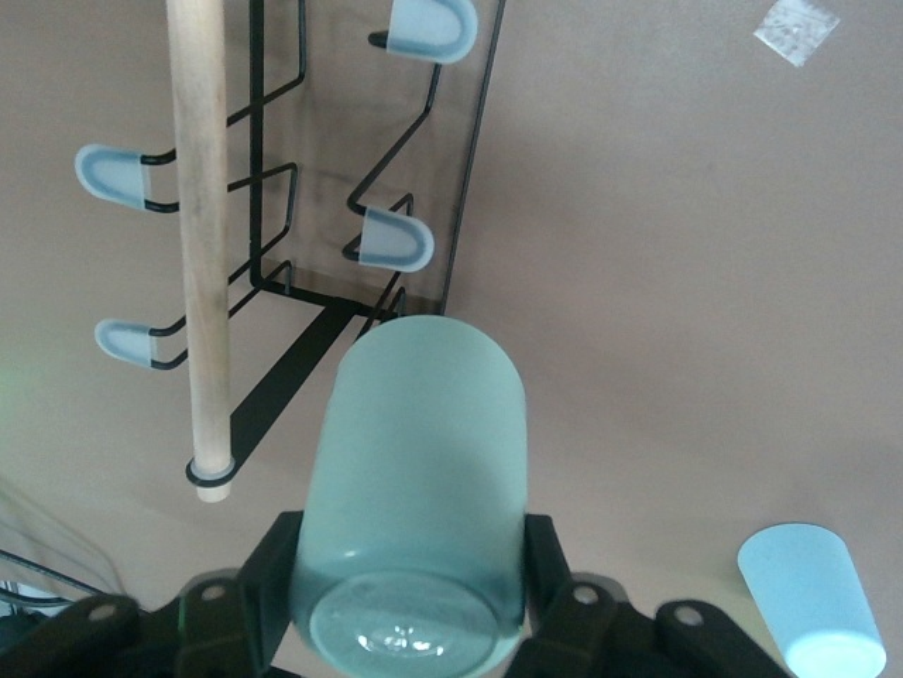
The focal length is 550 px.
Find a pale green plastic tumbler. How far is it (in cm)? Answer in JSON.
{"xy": [409, 579], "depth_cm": 11.6}
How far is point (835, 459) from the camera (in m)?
0.370
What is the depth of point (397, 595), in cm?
11.9
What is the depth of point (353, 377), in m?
0.173
